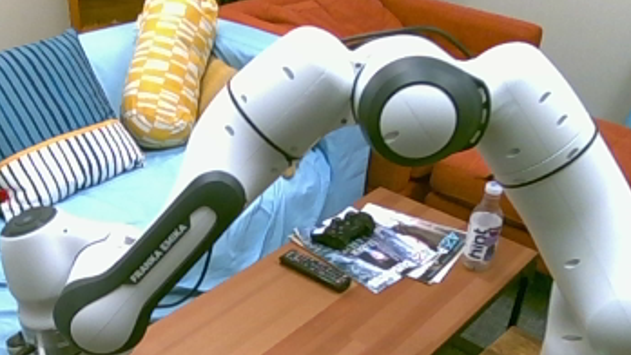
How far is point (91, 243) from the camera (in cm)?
83.8
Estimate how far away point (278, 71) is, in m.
0.714
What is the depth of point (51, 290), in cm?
84.1
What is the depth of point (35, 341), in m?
0.884
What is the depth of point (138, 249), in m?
0.740
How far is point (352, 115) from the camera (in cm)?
74.9
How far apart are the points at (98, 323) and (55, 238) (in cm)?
12.8
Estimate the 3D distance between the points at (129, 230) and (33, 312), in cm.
15.0
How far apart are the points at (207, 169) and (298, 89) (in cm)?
11.9
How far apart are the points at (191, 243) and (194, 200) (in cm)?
4.7
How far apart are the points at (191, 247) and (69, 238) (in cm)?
17.2
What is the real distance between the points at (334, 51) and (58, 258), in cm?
38.4
